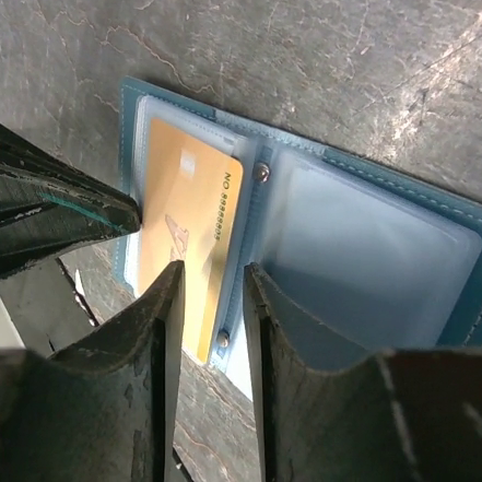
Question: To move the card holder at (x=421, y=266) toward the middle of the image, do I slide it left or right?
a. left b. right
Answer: a. left

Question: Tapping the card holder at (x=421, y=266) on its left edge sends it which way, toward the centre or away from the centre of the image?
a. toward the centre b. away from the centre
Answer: b. away from the centre

